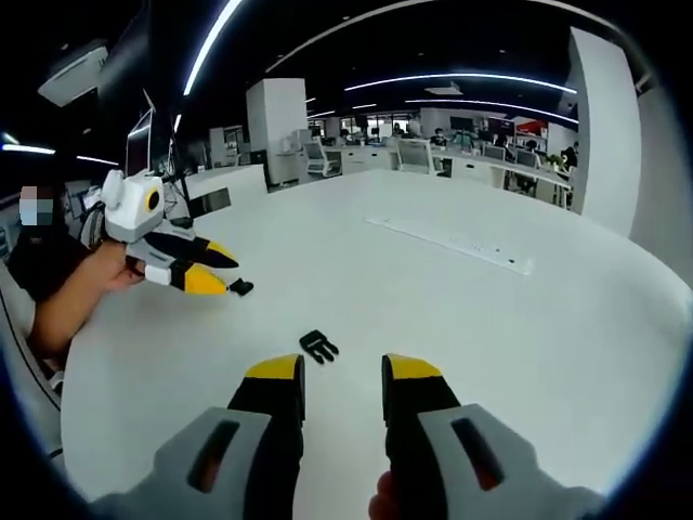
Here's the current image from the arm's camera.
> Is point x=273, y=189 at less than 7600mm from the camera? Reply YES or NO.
YES
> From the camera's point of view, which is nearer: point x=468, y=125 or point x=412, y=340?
point x=412, y=340
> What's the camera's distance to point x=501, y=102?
about 3343mm
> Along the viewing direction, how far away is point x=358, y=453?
about 99mm
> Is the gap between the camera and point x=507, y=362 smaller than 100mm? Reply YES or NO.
NO
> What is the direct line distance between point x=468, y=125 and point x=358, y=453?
about 5596mm
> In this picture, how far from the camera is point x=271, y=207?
about 548mm
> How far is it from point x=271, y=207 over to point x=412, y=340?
about 488mm
